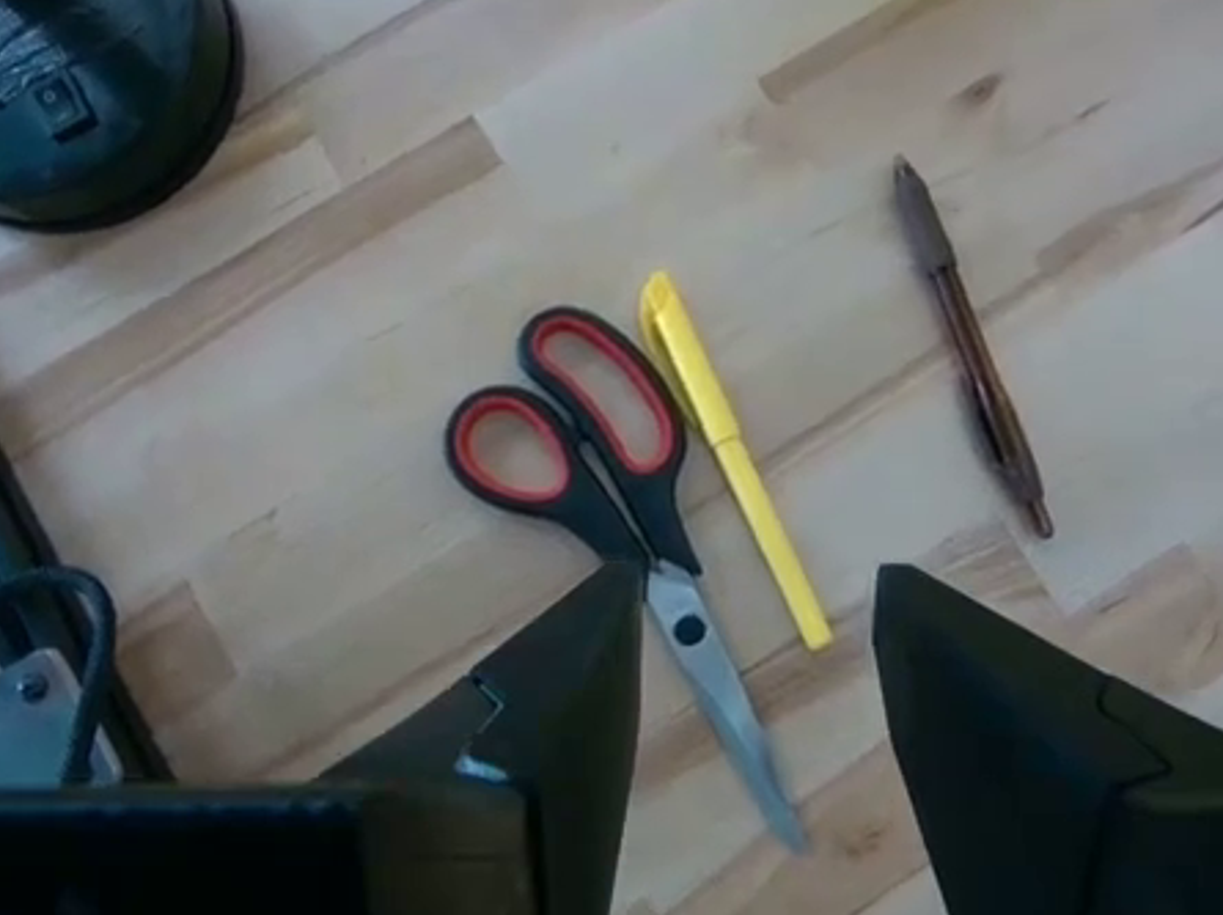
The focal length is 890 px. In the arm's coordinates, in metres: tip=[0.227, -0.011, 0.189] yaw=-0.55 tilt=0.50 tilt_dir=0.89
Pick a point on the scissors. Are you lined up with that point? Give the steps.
Scissors: at (625, 523)
Where the gripper would land: (671, 587)
Offset right in the picture ≈ -0.016 m
Offset up in the picture ≈ 0.021 m
Picture right, in the arm's axes = (cos(yaw), sin(yaw)) = (cos(-0.55), sin(-0.55)) = (0.853, -0.523)
Picture up, in the arm's axes = (-sin(yaw), cos(yaw)) = (0.523, 0.853)
Move = offset right × picture right + offset up × picture up = -0.016 × (0.853, -0.523) + 0.021 × (0.523, 0.853) = (-0.003, 0.026) m
Target = tip + move = (0.227, -0.011) + (-0.003, 0.026) = (0.224, 0.015) m
Distance to move = √((-0.003)² + 0.026²) = 0.026 m
Lined up (within 0.02 m)? 0.026 ≥ 0.02, so no
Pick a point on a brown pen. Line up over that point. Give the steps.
Brown pen: at (996, 419)
Where the gripper would land: (671, 587)
Offset right in the picture ≈ 0.111 m
Offset up in the picture ≈ 0.056 m
Picture right, in the arm's axes = (cos(yaw), sin(yaw)) = (cos(-0.55), sin(-0.55)) = (0.853, -0.523)
Picture up, in the arm's axes = (-sin(yaw), cos(yaw)) = (0.523, 0.853)
Move = offset right × picture right + offset up × picture up = 0.111 × (0.853, -0.523) + 0.056 × (0.523, 0.853) = (0.124, -0.010) m
Target = tip + move = (0.227, -0.011) + (0.124, -0.010) = (0.351, -0.021) m
Distance to move = √(0.124² + (-0.010)²) = 0.124 m
Lined up before the move (within 0.02 m)? 0.124 ≥ 0.02, so no
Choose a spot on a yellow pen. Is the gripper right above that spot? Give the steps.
Yellow pen: at (666, 328)
Where the gripper would land: (671, 587)
Offset right in the picture ≈ -0.003 m
Offset up in the picture ≈ 0.086 m
Picture right, in the arm's axes = (cos(yaw), sin(yaw)) = (cos(-0.55), sin(-0.55)) = (0.853, -0.523)
Picture up, in the arm's axes = (-sin(yaw), cos(yaw)) = (0.523, 0.853)
Move = offset right × picture right + offset up × picture up = -0.003 × (0.853, -0.523) + 0.086 × (0.523, 0.853) = (0.042, 0.075) m
Target = tip + move = (0.227, -0.011) + (0.042, 0.075) = (0.269, 0.064) m
Distance to move = √(0.042² + 0.075²) = 0.086 m
Lined up (within 0.02 m)? 0.086 ≥ 0.02, so no
